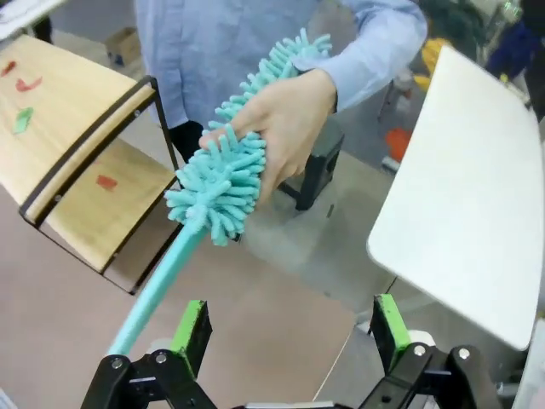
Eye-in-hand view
Q: How much farther than the spot at (141, 92) is the spot at (102, 289) from the camera?
A: about 22.1 cm
Q: Estimate how far from the lens the spot at (387, 227) is.
A: about 67.7 cm
Q: the spot at (516, 146) or the spot at (356, 273) nearer to camera
A: the spot at (516, 146)
